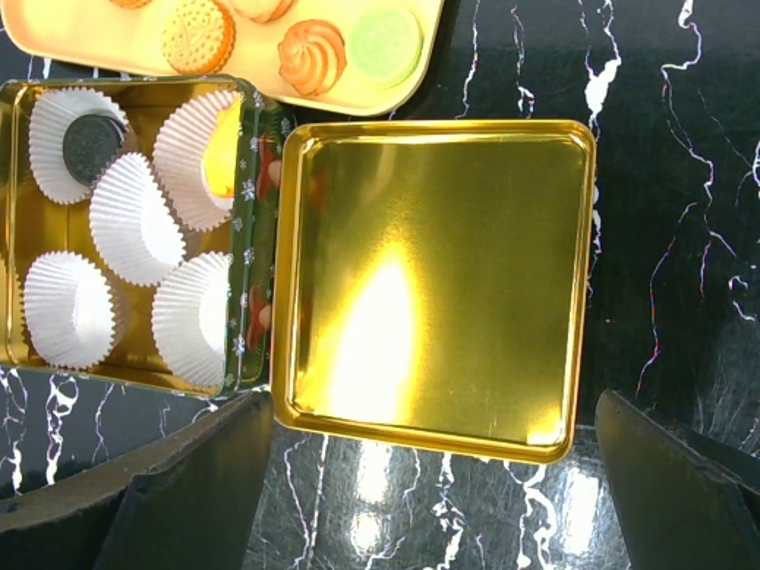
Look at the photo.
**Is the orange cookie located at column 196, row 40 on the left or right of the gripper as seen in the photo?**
left

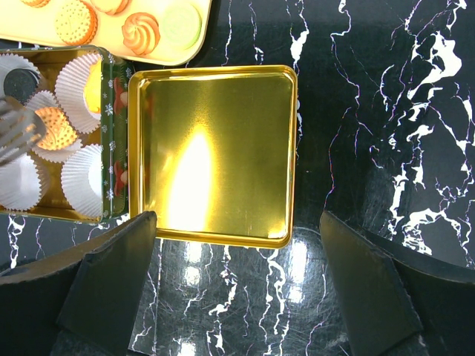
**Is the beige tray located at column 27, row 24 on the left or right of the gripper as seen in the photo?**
left

